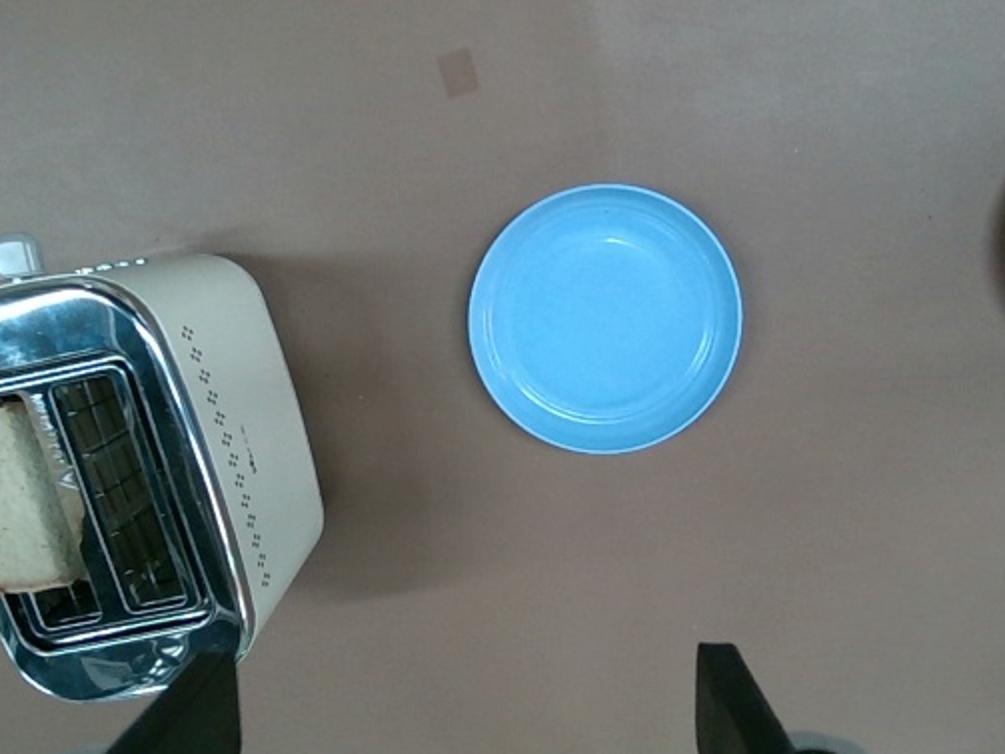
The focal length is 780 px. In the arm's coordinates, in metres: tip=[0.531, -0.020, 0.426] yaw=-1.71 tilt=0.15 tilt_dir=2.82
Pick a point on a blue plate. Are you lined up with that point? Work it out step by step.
Blue plate: pixel (606, 317)
Where the gripper would land: (523, 320)
Error right in the picture: about 0.061 m
Error up in the picture: about 0.002 m
Picture right, in the arm's axes = (cos(yaw), sin(yaw)) = (cos(-1.71), sin(-1.71)) = (-0.139, -0.990)
Picture up, in the arm's axes = (-sin(yaw), cos(yaw)) = (0.990, -0.139)
Move = error right * picture right + error up * picture up = 0.061 * (-0.139, -0.990) + 0.002 * (0.990, -0.139) = (-0.006, -0.061) m
Target = tip + move = (0.531, -0.020) + (-0.006, -0.061) = (0.525, -0.081) m
Length of the move = sqrt((-0.006)^2 + (-0.061)^2) = 0.061 m
Lined up (within 0.02 m)? 0.061 >= 0.02, so no
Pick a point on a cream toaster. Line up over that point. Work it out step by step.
Cream toaster: pixel (256, 423)
Where the gripper would land: (523, 320)
Error right in the picture: about -0.172 m
Error up in the picture: about -0.048 m
Picture right, in the arm's axes = (cos(yaw), sin(yaw)) = (cos(-1.71), sin(-1.71)) = (-0.139, -0.990)
Picture up, in the arm's axes = (-sin(yaw), cos(yaw)) = (0.990, -0.139)
Move = error right * picture right + error up * picture up = -0.172 * (-0.139, -0.990) + (-0.048) * (0.990, -0.139) = (-0.024, 0.177) m
Target = tip + move = (0.531, -0.020) + (-0.024, 0.177) = (0.507, 0.157) m
Length of the move = sqrt((-0.024)^2 + 0.177^2) = 0.179 m
Lined up before moving (within 0.02 m)? 0.179 >= 0.02, so no
